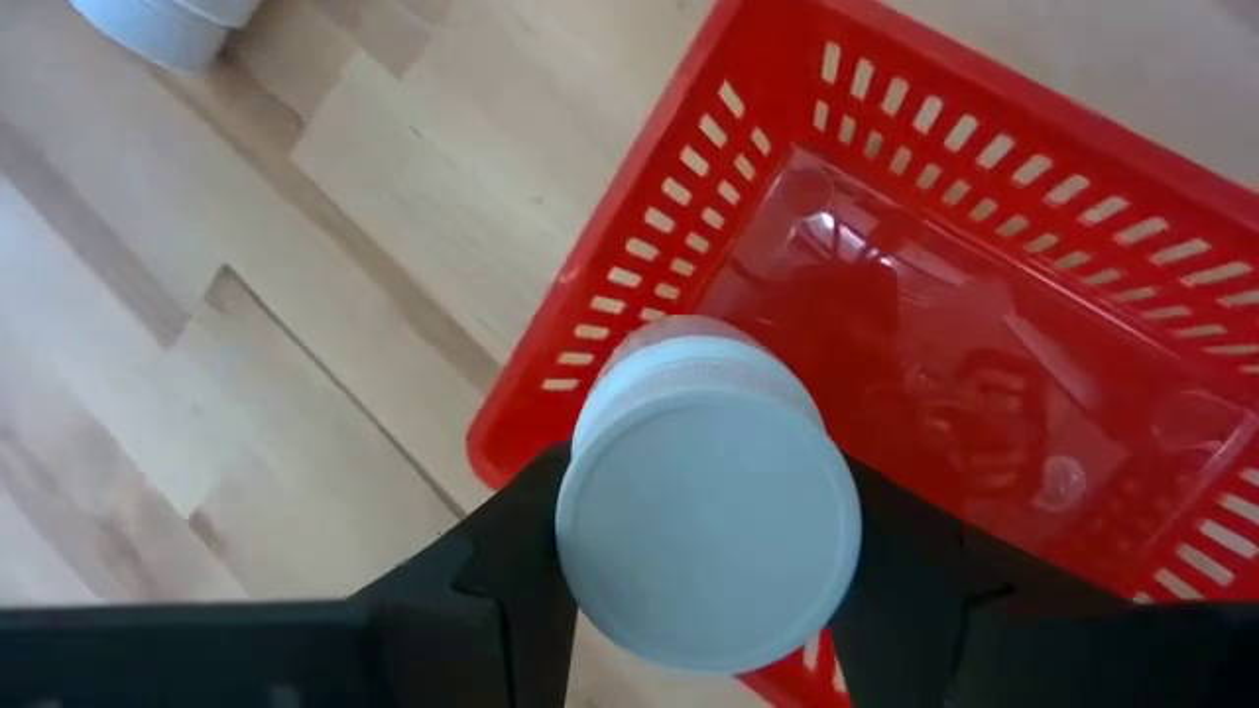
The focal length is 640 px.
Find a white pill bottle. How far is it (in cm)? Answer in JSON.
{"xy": [711, 516], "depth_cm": 7.5}
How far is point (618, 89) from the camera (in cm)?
17.3
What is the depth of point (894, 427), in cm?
16.1
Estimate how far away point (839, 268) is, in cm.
16.0
